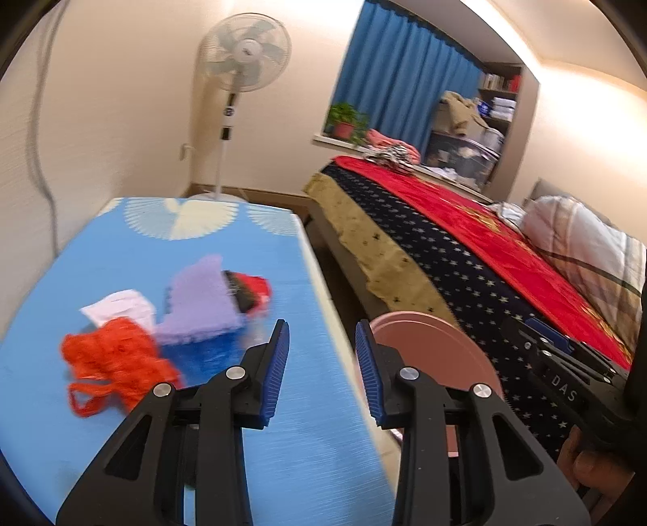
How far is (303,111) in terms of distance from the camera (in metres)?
1.341

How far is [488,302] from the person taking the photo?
1.139 feet

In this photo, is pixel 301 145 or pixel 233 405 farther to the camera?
pixel 301 145

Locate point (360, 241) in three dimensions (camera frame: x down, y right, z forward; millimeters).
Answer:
(-69, 112, 752)

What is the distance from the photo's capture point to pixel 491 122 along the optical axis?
196.0 centimetres

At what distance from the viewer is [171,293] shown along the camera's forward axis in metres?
0.266

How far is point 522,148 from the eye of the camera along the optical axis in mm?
1869

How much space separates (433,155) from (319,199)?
1.851 meters

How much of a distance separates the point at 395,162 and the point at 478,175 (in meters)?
1.699

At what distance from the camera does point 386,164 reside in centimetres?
96.3

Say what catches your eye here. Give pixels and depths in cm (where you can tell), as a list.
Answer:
- red wrapper [256, 289]
- blue-covered table [283, 405]: 20.6 cm
- orange net bag [109, 360]

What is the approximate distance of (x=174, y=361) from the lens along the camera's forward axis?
193 mm

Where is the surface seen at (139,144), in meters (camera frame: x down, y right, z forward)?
(-0.356, -0.547, 0.524)

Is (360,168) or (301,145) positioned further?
(301,145)

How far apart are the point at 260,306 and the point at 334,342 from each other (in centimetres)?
9.9

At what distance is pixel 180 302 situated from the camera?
25.0 centimetres

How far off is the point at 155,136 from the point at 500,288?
3.421 feet

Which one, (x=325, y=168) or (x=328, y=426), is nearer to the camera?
(x=328, y=426)
